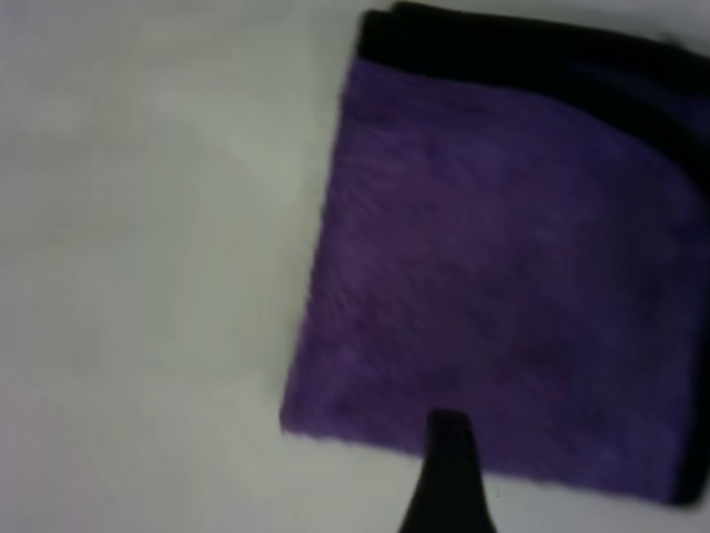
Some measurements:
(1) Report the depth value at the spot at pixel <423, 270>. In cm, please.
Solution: ~19.4 cm
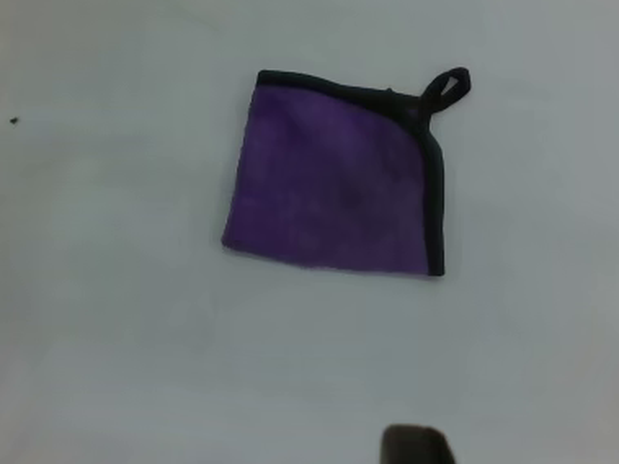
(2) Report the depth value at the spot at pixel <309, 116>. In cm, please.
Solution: ~55.9 cm
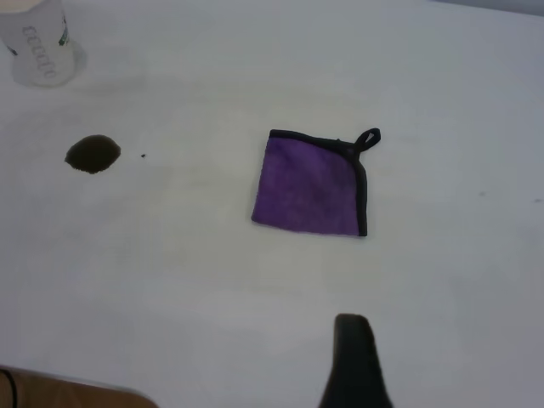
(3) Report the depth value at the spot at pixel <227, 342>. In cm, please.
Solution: ~47.1 cm
